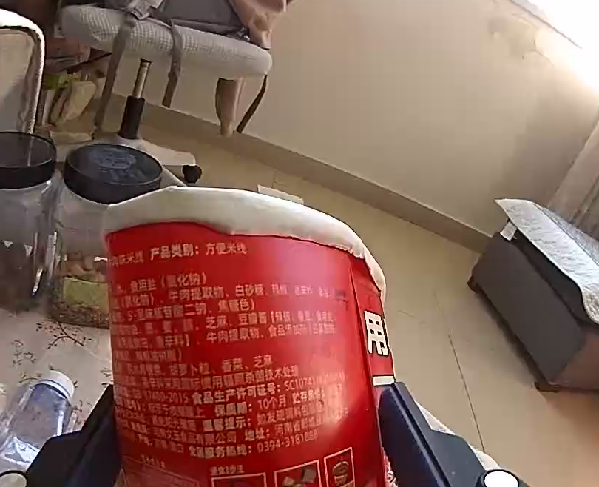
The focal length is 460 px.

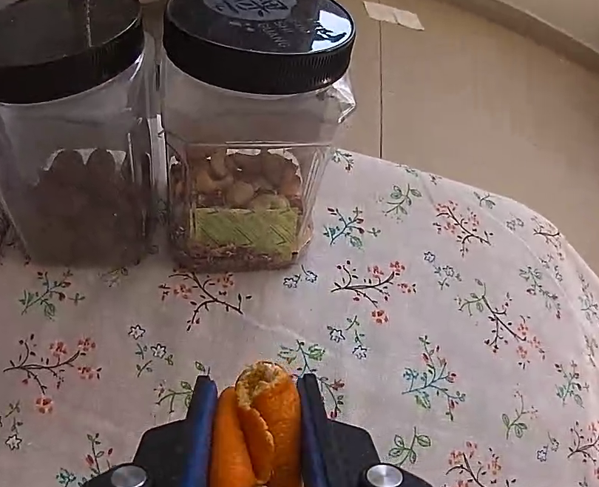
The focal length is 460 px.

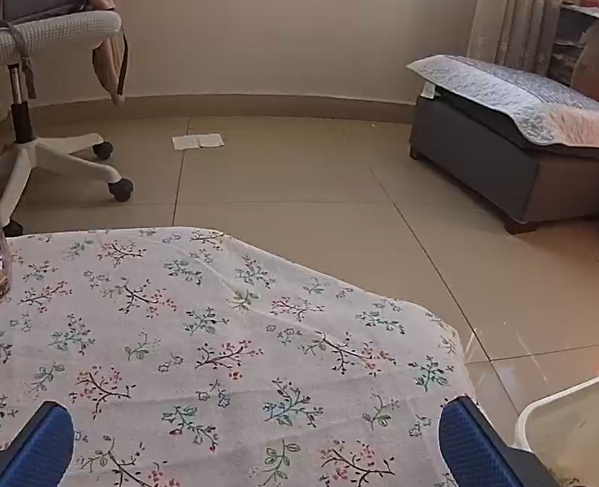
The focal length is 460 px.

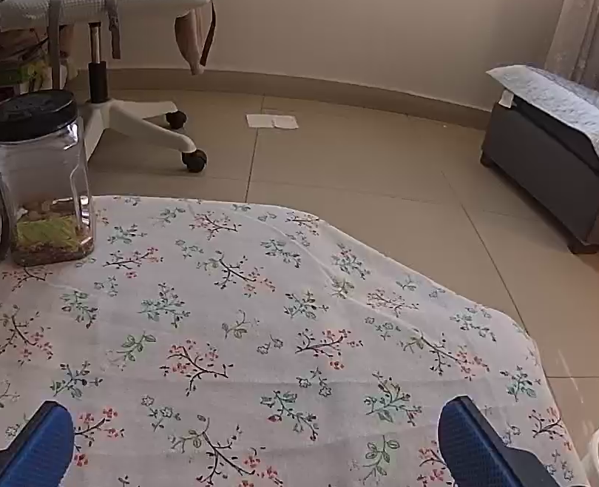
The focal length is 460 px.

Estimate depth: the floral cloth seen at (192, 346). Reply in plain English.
It's about 36.3 centimetres away.

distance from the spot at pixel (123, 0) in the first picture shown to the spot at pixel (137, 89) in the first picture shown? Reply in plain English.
30.0 centimetres or so.

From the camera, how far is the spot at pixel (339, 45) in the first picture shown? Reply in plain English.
Close to 163.6 centimetres.

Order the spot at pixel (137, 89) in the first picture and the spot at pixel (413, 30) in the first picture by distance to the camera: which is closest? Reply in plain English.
The spot at pixel (137, 89) in the first picture sits closer.

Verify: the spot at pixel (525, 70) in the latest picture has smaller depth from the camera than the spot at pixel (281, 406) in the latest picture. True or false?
False

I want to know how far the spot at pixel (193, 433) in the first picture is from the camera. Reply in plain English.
Roughly 8.3 centimetres from the viewpoint.

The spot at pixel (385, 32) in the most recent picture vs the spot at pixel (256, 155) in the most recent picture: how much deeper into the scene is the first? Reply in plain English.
My estimate is 35.7 centimetres.

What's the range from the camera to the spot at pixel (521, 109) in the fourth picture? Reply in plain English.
It's roughly 128.3 centimetres from the lens.

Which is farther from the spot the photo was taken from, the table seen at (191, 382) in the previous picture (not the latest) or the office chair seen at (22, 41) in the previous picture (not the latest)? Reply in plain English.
The office chair is the more distant one.

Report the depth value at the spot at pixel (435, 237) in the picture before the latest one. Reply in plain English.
111.2 centimetres, roughly.

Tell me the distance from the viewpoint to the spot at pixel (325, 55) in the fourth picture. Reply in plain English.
It's 170.1 centimetres away.

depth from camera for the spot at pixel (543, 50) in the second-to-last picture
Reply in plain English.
155.8 centimetres from the camera.

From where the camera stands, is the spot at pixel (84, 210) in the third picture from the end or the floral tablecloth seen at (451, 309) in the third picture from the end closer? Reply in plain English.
That would be the spot at pixel (84, 210) in the third picture from the end.

